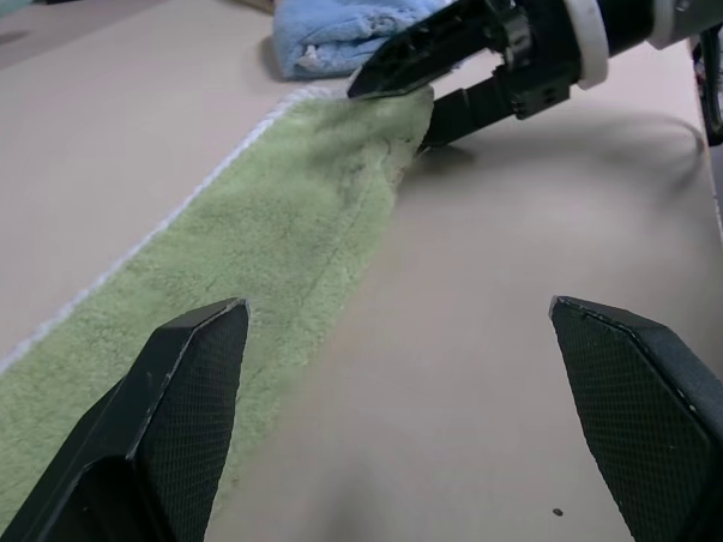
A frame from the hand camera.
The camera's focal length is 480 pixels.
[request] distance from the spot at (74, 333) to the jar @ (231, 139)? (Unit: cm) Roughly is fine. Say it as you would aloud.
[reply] Not found.
[request] Estimate how far from the lens the spot at (640, 476) is. (Unit: cm) Roughly is fine. Say it as you would aloud.
[reply] Seven centimetres.
[request] What's the depth to the spot at (556, 8)? (Unit: cm) Roughly is fine. Say it as you would aloud.
[reply] Twenty-one centimetres.
[request] How far does the camera sit from the towel @ (259, 246)? (Unit: cm) Roughly is fine. Say it as you would aloud.
[reply] Twenty-two centimetres.
